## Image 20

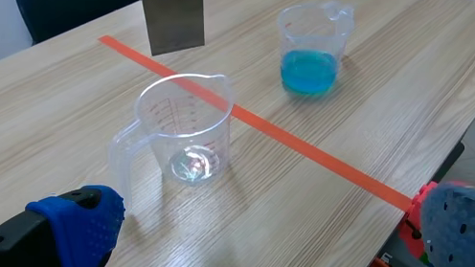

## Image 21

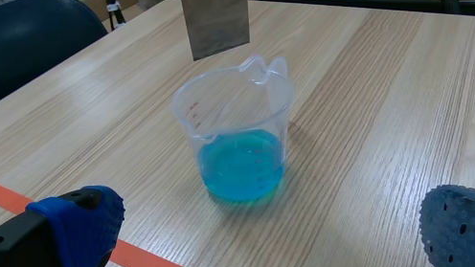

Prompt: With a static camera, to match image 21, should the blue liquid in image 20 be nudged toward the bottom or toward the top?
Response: Toward the bottom

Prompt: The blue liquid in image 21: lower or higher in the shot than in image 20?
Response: Lower

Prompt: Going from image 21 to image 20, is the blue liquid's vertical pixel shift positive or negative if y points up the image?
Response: Positive

